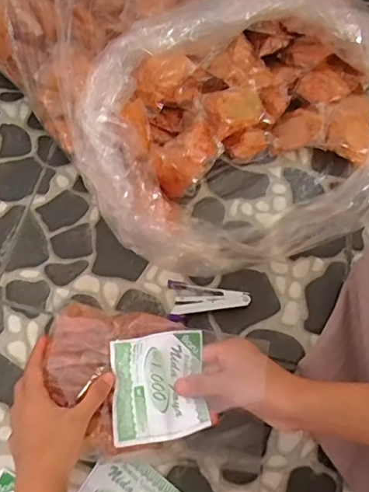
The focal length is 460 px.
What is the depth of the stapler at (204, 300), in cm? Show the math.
Edges: (167, 287), (251, 301)
Actual span ≈ 9.6 cm
Apparent span = √((251 − 167)² + (301 − 287)²) = 85 px
Depth = focal length × actual span / apparent span = 460 × 9.6 / 85 = 52.0 cm
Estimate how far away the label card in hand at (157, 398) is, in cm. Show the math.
Edges: (161, 332), (160, 442)
Actual span ≈ 10.2 cm
Apparent span = √((161 − 160)² + (442 − 332)²) = 110 px
Depth = focal length × actual span / apparent span = 460 × 10.2 / 110 = 42.7 cm
